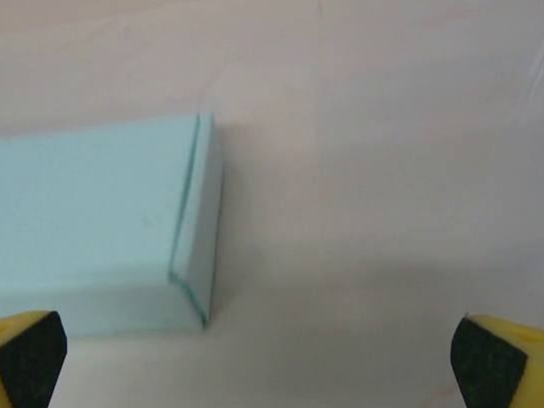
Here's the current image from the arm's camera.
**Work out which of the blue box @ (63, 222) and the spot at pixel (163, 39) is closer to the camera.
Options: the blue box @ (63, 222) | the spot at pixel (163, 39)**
the blue box @ (63, 222)

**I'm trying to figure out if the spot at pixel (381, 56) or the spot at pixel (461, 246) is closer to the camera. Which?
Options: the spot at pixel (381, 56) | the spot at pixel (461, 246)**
the spot at pixel (461, 246)

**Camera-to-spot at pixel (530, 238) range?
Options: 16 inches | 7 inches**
7 inches

